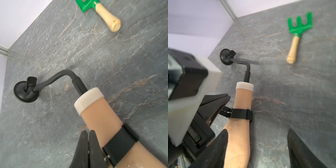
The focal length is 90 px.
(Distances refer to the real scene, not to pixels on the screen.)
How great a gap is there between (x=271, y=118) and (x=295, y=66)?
0.144 meters

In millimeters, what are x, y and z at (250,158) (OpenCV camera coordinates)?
(-3, 155, 213)

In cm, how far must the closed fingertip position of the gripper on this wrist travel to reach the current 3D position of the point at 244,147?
12.9

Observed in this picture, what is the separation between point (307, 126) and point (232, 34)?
60.3cm

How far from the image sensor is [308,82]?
0.701 feet

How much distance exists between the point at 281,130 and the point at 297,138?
137mm

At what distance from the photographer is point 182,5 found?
52.4cm

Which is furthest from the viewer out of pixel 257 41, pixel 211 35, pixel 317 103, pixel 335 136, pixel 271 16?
pixel 211 35

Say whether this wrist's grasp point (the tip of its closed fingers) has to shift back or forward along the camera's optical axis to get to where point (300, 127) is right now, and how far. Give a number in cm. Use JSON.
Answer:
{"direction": "forward", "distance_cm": 8.9}

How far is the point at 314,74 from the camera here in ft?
0.704

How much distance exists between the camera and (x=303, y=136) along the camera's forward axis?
176mm

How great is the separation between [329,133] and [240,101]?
0.183 metres

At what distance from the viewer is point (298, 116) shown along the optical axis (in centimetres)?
19.5

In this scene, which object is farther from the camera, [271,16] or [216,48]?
[216,48]

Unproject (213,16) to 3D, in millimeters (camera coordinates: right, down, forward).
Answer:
(-255, -423, 635)

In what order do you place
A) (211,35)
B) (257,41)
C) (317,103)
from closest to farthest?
(317,103) → (257,41) → (211,35)

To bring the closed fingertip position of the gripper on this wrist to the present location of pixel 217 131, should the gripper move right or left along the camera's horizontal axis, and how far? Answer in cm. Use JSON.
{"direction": "left", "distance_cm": 11.2}

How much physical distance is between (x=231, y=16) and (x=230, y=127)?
2.435ft

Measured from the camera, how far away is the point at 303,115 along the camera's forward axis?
0.192 m

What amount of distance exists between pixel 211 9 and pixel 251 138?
0.741m

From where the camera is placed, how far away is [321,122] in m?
0.171

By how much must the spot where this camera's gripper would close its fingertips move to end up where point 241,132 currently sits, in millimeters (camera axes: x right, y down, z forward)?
(-27, 49, 112)

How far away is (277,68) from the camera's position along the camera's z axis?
0.281 metres

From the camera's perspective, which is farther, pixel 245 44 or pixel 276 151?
pixel 245 44

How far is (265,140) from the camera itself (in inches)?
8.36

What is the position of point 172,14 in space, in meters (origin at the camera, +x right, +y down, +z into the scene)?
(-0.416, -0.341, 0.508)

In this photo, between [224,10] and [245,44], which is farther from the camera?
[224,10]
